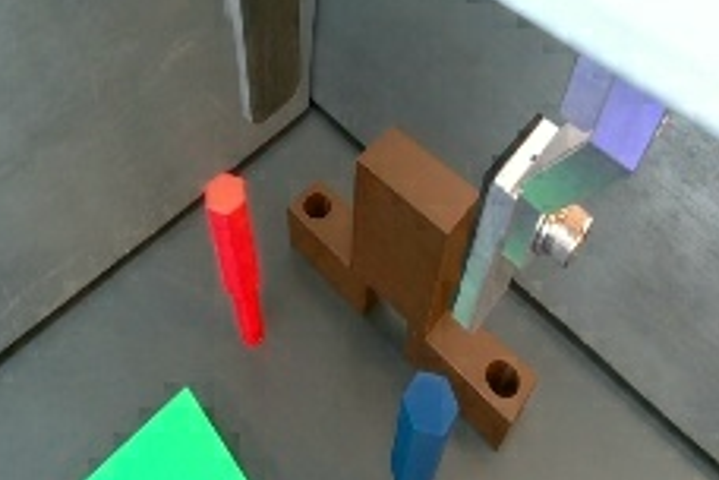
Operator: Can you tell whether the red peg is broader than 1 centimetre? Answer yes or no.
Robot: yes
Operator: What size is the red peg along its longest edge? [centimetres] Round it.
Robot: 10 centimetres
